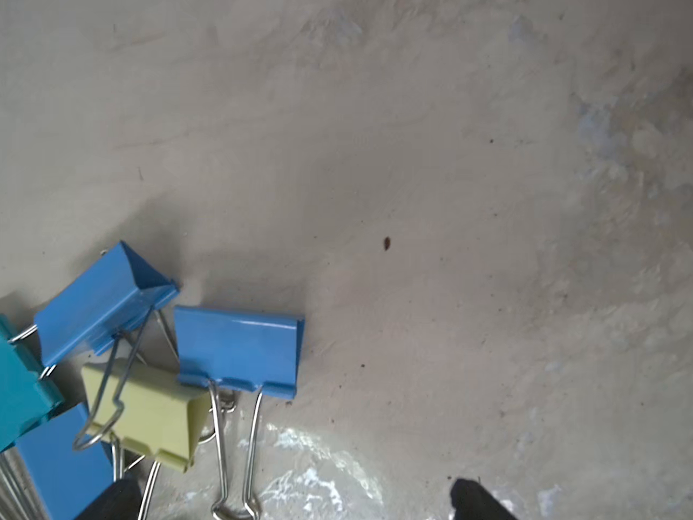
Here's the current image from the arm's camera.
Suppose someone pokes the blue clip at [72, 477] so it slides right in the picture; does it go away from the centre or toward the centre of the frame?
=> toward the centre
Is the blue clip at [72, 477] inside a full-height crop that spans from the image's left edge to the gripper?
=> yes
Which vertical line of a 3x3 composition grid lies farther from the yellow clip at [158, 427]: right or left?
=> right
